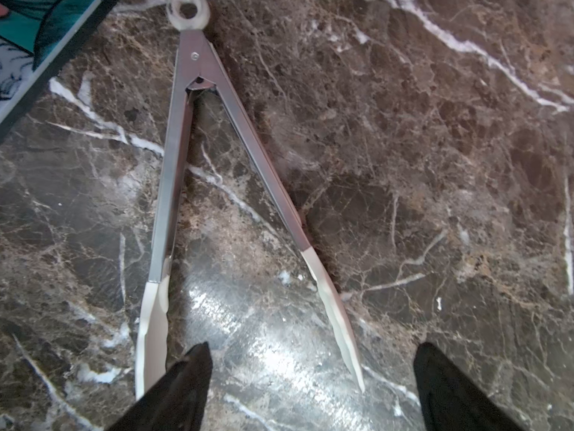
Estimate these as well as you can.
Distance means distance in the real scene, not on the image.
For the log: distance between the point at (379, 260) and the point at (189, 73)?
~165 mm
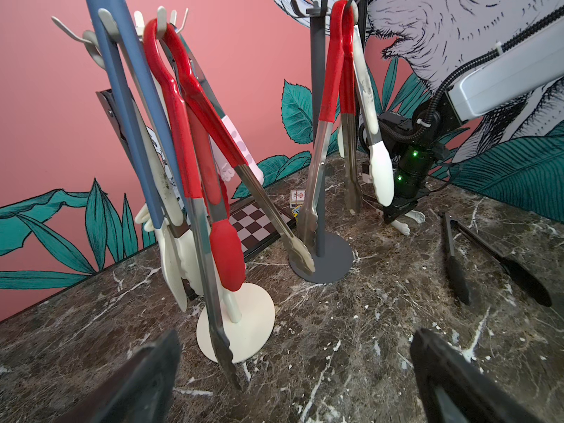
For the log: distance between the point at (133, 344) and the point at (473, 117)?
~644 mm
